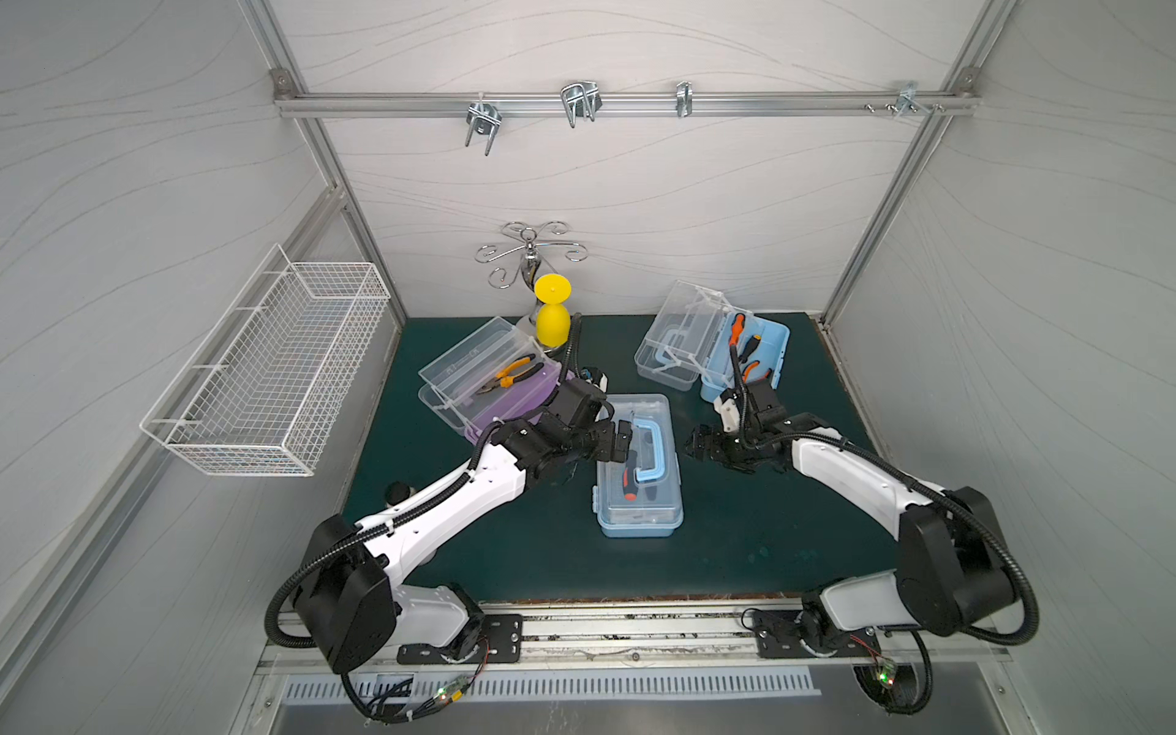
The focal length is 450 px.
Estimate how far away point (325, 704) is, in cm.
69.4
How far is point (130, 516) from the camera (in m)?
0.502
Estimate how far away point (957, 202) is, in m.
0.848
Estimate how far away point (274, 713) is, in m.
0.685
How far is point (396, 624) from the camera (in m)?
0.445
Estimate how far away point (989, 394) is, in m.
0.770
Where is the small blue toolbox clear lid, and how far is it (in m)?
(680, 348), 1.039 m
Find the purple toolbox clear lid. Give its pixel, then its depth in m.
(497, 363), 0.998 m
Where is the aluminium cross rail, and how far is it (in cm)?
(290, 103), 78.3 cm
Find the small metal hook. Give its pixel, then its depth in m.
(685, 103), 0.801 m
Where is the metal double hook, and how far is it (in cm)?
(582, 100), 78.4 cm
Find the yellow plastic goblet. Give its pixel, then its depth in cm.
(554, 320), 98.4 cm
